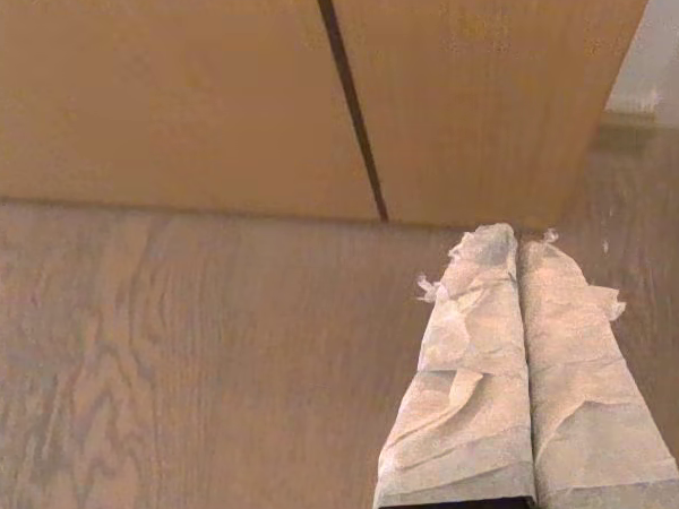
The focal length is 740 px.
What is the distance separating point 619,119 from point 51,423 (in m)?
0.595

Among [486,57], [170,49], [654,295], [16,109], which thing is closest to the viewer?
[486,57]

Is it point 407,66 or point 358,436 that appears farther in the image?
point 358,436

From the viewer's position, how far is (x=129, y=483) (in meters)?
0.685

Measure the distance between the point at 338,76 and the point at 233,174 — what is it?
199 mm

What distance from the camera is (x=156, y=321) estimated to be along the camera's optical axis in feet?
2.370

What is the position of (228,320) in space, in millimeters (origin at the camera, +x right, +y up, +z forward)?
(-102, -63, 713)

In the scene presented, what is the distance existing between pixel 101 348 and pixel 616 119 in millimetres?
526

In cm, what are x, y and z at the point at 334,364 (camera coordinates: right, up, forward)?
(-0.3, -10.2, 68.7)

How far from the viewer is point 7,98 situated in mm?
532

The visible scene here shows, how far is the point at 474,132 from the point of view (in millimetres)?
491

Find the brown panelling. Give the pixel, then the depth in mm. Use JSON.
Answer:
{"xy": [53, 28], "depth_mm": 435}

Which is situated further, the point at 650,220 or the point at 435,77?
the point at 650,220

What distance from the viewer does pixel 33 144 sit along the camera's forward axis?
60.6cm

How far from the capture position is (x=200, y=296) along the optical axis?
72.3 cm

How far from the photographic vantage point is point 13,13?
0.425 metres

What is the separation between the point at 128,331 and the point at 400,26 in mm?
450

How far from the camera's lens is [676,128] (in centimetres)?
70.3
